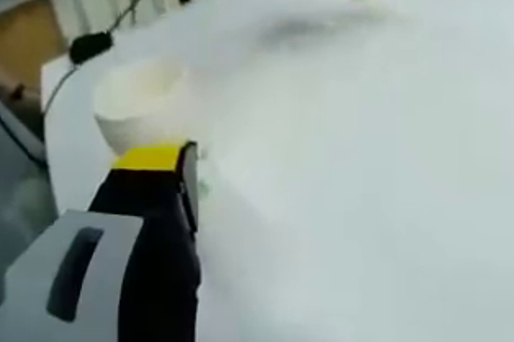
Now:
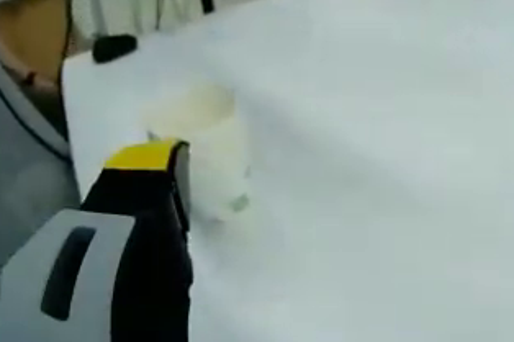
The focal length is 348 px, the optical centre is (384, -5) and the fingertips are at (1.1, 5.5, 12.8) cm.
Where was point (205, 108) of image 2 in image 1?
[152, 85]
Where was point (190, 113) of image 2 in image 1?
[136, 91]
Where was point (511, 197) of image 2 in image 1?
[500, 175]
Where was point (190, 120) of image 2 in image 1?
[136, 98]
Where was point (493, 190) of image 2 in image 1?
[481, 168]
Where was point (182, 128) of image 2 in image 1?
[129, 107]
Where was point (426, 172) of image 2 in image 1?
[409, 150]
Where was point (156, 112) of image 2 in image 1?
[105, 95]
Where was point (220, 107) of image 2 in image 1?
[165, 81]
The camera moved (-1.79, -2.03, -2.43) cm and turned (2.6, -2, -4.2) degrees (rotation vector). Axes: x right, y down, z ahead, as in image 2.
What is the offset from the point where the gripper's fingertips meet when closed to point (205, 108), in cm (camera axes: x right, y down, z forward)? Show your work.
Same point in image 1: (152, 85)
Lens distortion: too large to triangulate
Estimated depth: about 21.2 cm
Right of the camera: about -12.6 cm
Down from the camera: about 8.0 cm
Offset = (right, down, depth) - fingertips = (-12.6, 8.0, 21.2) - (1.1, 5.5, 12.8) = (-13.7, 2.5, 8.4) cm
Between the fingers? no
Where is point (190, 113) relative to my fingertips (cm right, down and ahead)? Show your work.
Same point in image 1: (136, 91)
Lens distortion: too large to triangulate
Estimated depth: about 20.3 cm
Right of the camera: about -13.4 cm
Down from the camera: about 8.2 cm
Offset = (right, down, depth) - fingertips = (-13.4, 8.2, 20.3) - (1.1, 5.5, 12.8) = (-14.5, 2.7, 7.5) cm
Between the fingers? no
